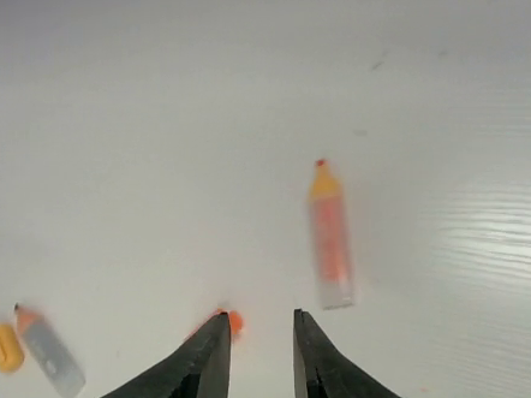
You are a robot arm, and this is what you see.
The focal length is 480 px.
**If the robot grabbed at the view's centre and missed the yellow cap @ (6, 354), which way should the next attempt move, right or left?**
left

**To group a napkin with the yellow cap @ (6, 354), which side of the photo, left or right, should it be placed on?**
left

